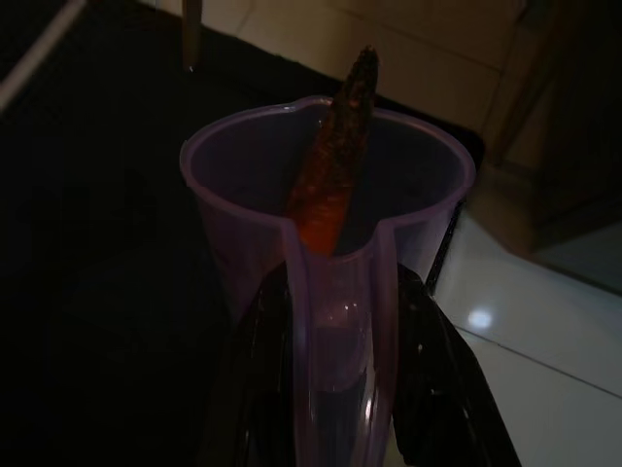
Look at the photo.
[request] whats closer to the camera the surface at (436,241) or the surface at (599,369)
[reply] surface at (436,241)
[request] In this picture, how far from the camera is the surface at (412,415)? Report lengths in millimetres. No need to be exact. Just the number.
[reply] 72
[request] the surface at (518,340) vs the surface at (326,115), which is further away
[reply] surface at (518,340)
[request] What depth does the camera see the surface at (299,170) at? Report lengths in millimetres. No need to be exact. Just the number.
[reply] 190
